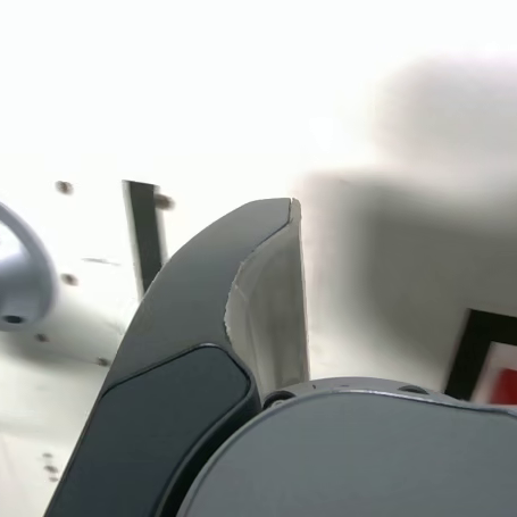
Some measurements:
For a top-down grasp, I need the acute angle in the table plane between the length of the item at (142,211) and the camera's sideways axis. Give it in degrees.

90

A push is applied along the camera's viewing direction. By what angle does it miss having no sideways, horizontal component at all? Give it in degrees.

35

